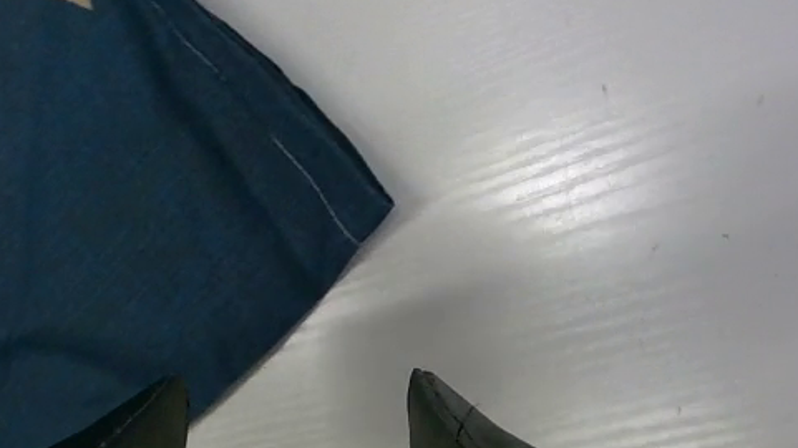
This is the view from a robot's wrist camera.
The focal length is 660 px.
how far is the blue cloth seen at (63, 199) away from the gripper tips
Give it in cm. about 13 cm
